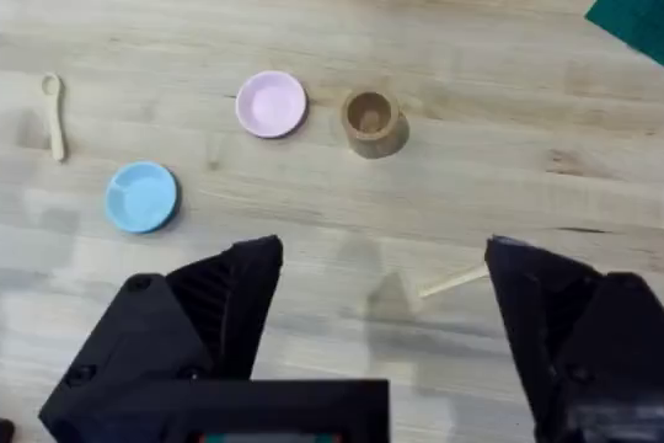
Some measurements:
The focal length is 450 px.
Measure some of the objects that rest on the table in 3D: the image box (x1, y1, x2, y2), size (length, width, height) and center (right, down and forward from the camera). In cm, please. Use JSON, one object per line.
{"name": "wooden cup", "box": [342, 89, 409, 159], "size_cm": [6.4, 6.0, 5.7], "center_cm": [4.5, -9.8, 46.6]}

